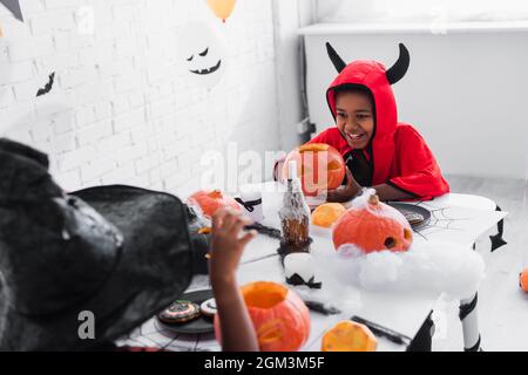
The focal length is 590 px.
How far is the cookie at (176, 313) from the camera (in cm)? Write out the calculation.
Edges: (157, 316), (200, 310)
True size ≈ 9.0 cm
Size in the image = √((200 - 157)² + (316 - 310)²) = 43 px
Depth = focal length × true size / size in the image = 590 × 9.0 / 43 = 123.5 cm
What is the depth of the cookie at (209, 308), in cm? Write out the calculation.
Edges: (211, 298), (211, 317)
True size ≈ 4.0 cm
Size in the image = 317 - 298 = 19 px
Depth = focal length × true size / size in the image = 590 × 4.0 / 19 = 124.2 cm
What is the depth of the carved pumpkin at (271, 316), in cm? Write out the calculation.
Edges: (249, 315), (310, 315)
True size ≈ 11.3 cm
Size in the image = 310 - 249 = 61 px
Depth = focal length × true size / size in the image = 590 × 11.3 / 61 = 109.3 cm
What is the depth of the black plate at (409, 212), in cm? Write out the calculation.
Edges: (391, 202), (419, 230)
True size ≈ 12.1 cm
Size in the image = √((419 - 391)² + (230 - 202)²) = 40 px
Depth = focal length × true size / size in the image = 590 × 12.1 / 40 = 178.5 cm
